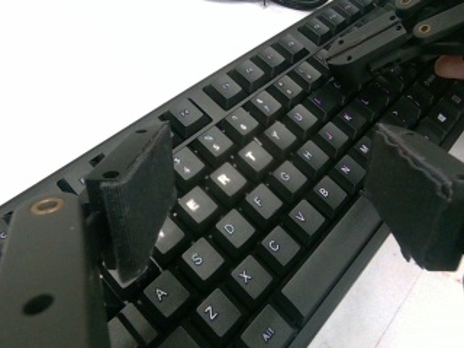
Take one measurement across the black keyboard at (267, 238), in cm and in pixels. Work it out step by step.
Actual span: about 12.9 cm
Endpoints: (178, 96), (321, 325)
Span in the image = sqrt((321 - 178)^2 + (325 - 96)^2) = 270 px
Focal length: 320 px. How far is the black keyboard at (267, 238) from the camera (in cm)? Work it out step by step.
Distance = focal length * actual span / span in the image = 320 * 12.9 / 270 = 15.3 cm
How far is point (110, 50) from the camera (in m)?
0.198
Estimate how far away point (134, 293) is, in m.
0.121
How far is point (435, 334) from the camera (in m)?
0.150
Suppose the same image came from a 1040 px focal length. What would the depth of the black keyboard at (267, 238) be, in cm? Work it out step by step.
Distance = focal length * actual span / span in the image = 1040 * 12.9 / 270 = 49.7 cm
